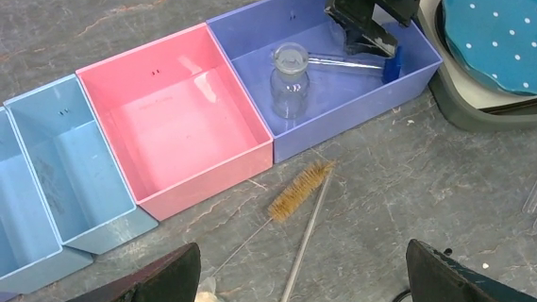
How much space is there between your fingertips and the blue-based cylinder in centimeters?
Answer:
around 40.1 centimeters
Point to a thin rod, then give the depth in centimeters.
Answer:
(302, 252), 42.1 centimeters
How far forward must the end effector still travel before its fingertips draw even with the pink bin at (180, 130) in centimeters?
Answer:
around 28.0 centimeters
What lateral offset separates the bristle brush at (300, 180) from the gripper's fingertips in centimeters?
Answer:
0.6 centimeters left
